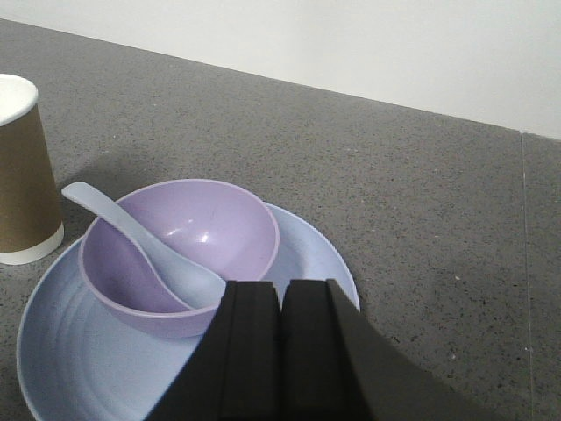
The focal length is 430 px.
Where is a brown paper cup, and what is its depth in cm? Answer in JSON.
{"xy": [22, 175], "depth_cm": 31.4}
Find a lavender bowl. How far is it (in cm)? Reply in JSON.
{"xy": [185, 250], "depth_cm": 35.4}
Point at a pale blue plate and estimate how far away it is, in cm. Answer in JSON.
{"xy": [61, 360], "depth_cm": 28.2}
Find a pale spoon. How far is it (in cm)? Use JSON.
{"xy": [153, 254], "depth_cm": 32.2}
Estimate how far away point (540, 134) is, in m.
0.562
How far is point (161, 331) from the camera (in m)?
0.263
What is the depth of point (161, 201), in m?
0.349
